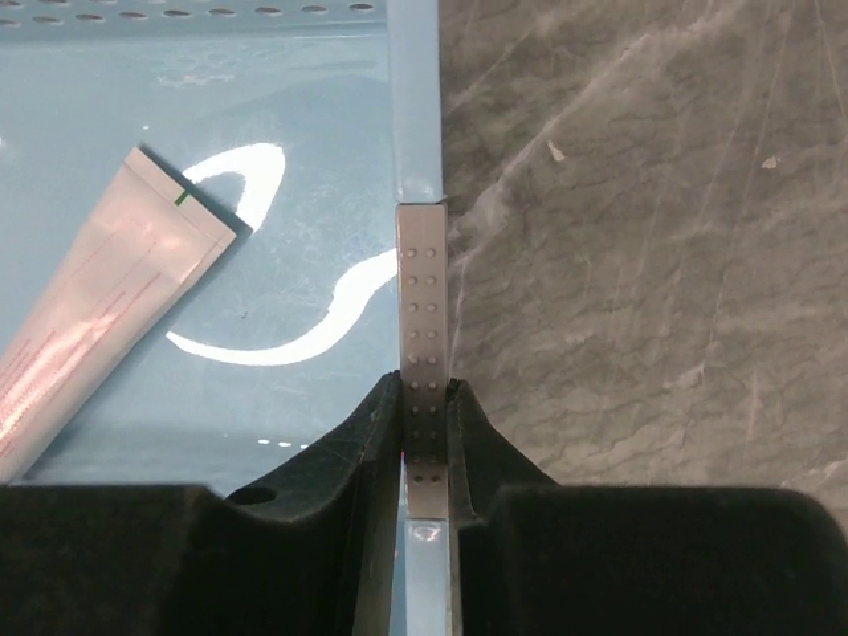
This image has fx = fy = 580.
Is the white-and-pink tube located at 74,351 inside 3 in of the manipulator's finger tips?

no

